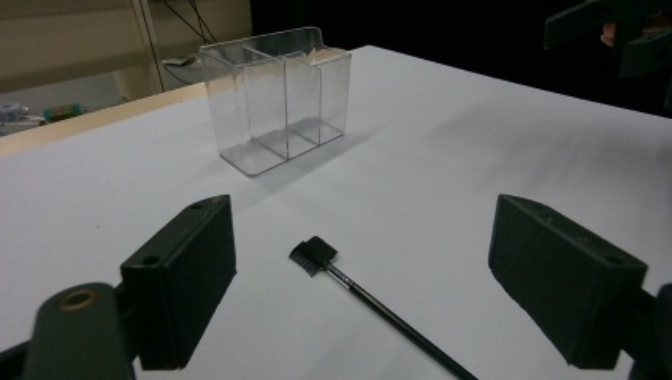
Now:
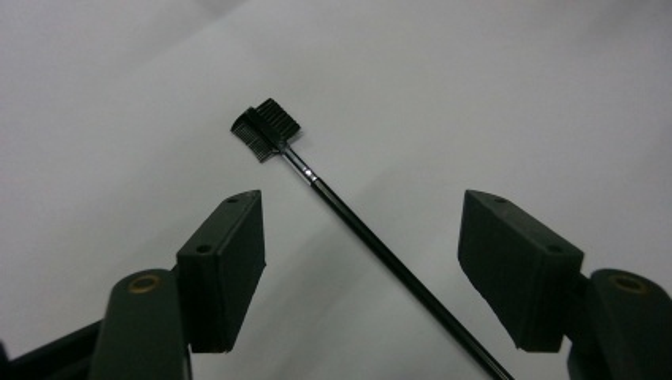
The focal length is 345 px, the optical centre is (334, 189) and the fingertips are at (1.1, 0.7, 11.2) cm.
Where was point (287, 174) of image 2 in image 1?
[331, 283]
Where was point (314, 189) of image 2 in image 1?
[352, 291]
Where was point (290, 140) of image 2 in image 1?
[332, 260]
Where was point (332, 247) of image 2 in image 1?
[369, 331]
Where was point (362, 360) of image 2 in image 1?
out of view
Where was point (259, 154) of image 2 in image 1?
[309, 271]
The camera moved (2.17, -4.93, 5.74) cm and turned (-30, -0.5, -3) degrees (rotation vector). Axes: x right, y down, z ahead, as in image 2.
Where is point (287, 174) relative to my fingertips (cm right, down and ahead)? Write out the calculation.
In image 1: (331, 283)
Lens distortion: small
With the camera's turn undone = (331, 283) rotated by (30, 0.5, 3) degrees = (334, 98)
Parallax in y = 98 - 174 = -76 px
Pixels from centre = 98 - 189 = -91 px
Depth = (focal length * move down - pixels from centre * move ahead) / parallax = (345 * (-4.93) - (-91) * 5.74) / (-76) = (-1700.85 - (-522.34)) / (-76) = -1178.51 / (-76) = 15.5 cm
Right of the camera = (x - centre x) * depth / focal length = (287 - 334) * 15.5 / 345 = -2.1 cm
Down from the camera = (y - centre y) * depth / focal length = (174 - 189) * 15.5 / 345 = -0.7 cm
Offset = (right, down, depth) - fingertips = (-2.1, -0.7, 15.5) - (1.1, 0.7, 11.2) = (-3.2, -1.4, 4.3) cm
Between the fingers? no
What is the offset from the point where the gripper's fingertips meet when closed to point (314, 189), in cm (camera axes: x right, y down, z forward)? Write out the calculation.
In image 1: (352, 291)
Lens distortion: small
With the camera's turn undone = (352, 291) rotated by (30, 0.5, 3) degrees = (354, 107)
Parallax in y = 107 - 189 = -82 px
Pixels from centre = 107 - 189 = -82 px
Depth = (focal length * move down - pixels from centre * move ahead) / parallax = (345 * (-4.93) - (-82) * 5.74) / (-82) = (-1700.85 - (-470.68)) / (-82) = -1230.17 / (-82) = 15.0 cm
Right of the camera = (x - centre x) * depth / focal length = (314 - 334) * 15.0 / 345 = -0.9 cm
Down from the camera = (y - centre y) * depth / focal length = (189 - 189) * 15.0 / 345 = 0.0 cm
Offset = (right, down, depth) - fingertips = (-0.9, 0.0, 15.0) - (1.1, 0.7, 11.2) = (-2.0, -0.7, 3.8) cm
Between the fingers? no
